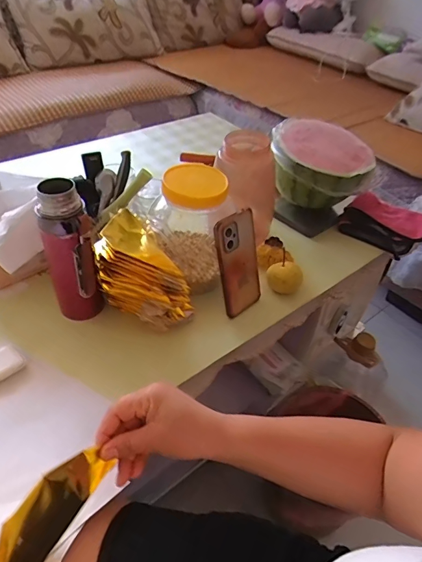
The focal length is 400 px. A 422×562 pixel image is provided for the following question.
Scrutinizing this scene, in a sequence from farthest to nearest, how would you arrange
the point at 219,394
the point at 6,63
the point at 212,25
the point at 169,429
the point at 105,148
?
the point at 212,25
the point at 6,63
the point at 105,148
the point at 219,394
the point at 169,429

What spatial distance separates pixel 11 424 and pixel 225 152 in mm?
499

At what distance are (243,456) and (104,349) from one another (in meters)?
0.299

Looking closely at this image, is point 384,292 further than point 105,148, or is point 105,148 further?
point 384,292

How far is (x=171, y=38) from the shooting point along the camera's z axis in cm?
194.6

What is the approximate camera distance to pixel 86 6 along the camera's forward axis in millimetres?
1650

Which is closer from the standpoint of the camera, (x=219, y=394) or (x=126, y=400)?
(x=126, y=400)

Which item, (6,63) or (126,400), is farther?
(6,63)

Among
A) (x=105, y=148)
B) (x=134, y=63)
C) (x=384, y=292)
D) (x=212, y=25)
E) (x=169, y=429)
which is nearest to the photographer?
(x=169, y=429)

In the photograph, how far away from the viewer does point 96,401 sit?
51.7cm

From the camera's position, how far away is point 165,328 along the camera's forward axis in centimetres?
59.6

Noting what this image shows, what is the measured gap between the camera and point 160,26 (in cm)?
185.4

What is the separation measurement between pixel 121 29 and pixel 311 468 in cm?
189.5

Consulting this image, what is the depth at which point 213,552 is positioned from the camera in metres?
0.466

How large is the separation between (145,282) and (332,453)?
1.021 feet

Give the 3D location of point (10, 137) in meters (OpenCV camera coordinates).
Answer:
(-0.674, -0.481, 1.336)

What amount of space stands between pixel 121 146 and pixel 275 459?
3.070ft

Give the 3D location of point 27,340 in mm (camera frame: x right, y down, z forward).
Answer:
(-281, 91, 609)

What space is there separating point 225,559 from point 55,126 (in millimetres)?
1404

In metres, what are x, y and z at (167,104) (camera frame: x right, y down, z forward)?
(-0.176, -0.707, 1.593)

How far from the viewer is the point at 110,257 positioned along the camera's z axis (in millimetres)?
551

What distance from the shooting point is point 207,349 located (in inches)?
23.82

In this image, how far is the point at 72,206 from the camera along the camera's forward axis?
50.5 cm
